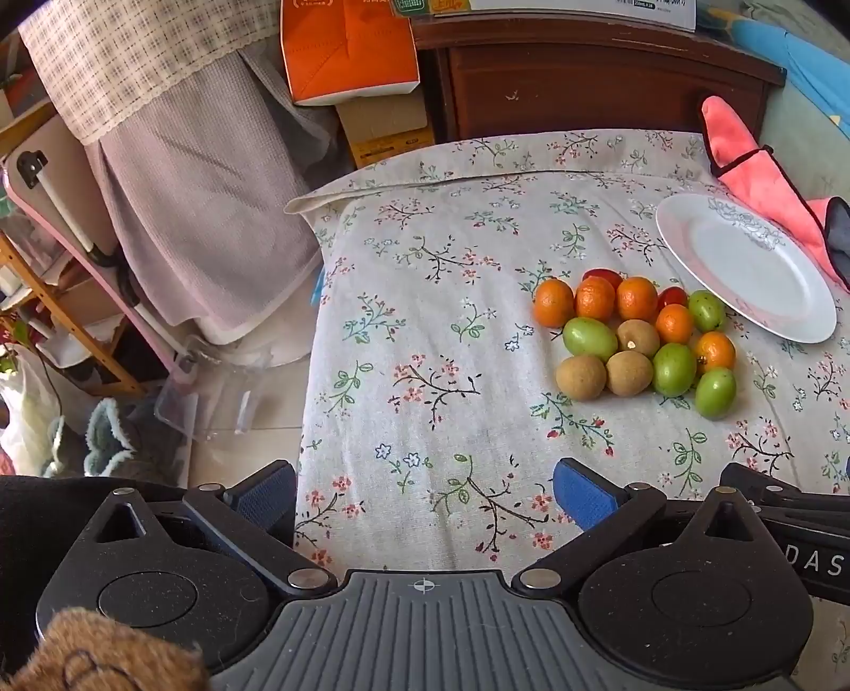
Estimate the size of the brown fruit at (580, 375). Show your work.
True size ≈ 2.6 cm
Edges: (580, 355), (580, 401)
Apparent size = 401 - 355 = 46 px
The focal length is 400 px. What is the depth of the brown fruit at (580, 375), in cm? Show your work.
Depth = focal length · true size / apparent size = 400 · 2.6 / 46 = 22.6 cm
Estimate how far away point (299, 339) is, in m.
0.678
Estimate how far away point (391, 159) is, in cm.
40.1
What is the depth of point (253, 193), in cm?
46.9
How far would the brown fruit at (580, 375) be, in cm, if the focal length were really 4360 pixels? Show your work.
Depth = focal length · true size / apparent size = 4360 · 2.6 / 46 = 246.4 cm
